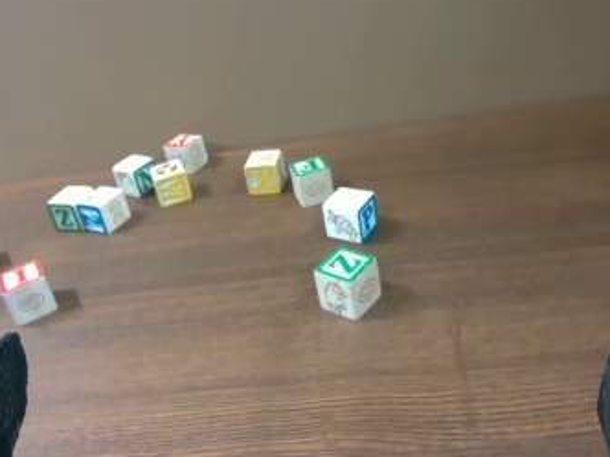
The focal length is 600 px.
What 3D move in camera directions (left/right, up/down, forward/back) takes the whitish cube at (350,204) to the position of the baseball cube at (346,272)?
a) 7 millimetres to the left, 36 millimetres down and 73 millimetres back b) 7 millimetres to the left, 36 millimetres up and 73 millimetres back
a)
Is the width of the baseball cube at (346,272) over 20 millimetres?
a) Yes b) No
a)
